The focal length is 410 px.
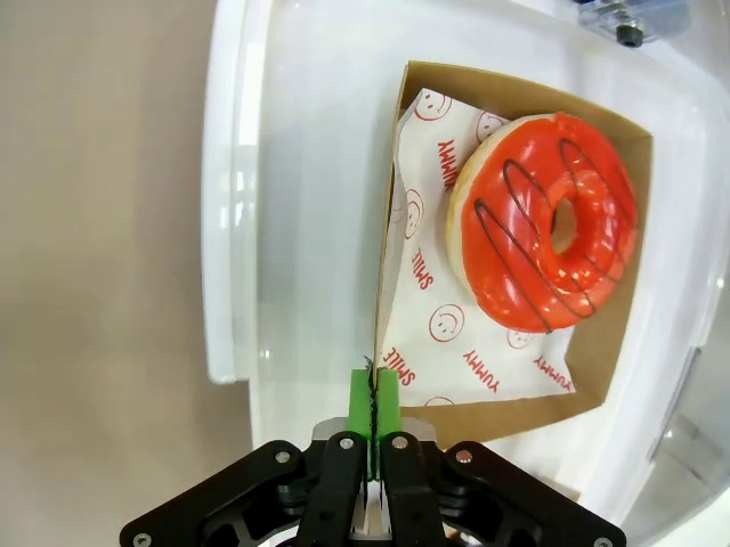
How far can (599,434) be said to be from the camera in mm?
248

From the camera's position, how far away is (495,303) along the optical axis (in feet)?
0.506

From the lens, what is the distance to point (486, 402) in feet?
0.642

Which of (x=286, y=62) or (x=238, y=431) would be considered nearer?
(x=286, y=62)

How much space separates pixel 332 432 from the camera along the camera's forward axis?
113 mm

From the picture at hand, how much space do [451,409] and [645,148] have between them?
158mm

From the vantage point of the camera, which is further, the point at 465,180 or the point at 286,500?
the point at 465,180

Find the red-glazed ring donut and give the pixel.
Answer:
(514, 228)

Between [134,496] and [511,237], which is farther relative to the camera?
[134,496]

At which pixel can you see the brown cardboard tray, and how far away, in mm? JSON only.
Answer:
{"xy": [514, 81], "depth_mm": 137}

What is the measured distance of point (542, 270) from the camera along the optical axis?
0.151 m

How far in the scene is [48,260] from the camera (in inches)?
5.71

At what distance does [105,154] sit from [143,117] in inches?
0.86

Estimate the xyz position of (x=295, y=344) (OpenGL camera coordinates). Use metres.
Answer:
(-0.030, -0.026, -0.174)

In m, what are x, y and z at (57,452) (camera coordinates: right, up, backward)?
(-0.173, -0.095, -0.171)

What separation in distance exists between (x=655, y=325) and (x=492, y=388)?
13.7 centimetres

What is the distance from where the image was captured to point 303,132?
148mm

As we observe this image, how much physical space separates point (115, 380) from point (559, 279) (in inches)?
7.99

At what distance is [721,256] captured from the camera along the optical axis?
0.210m
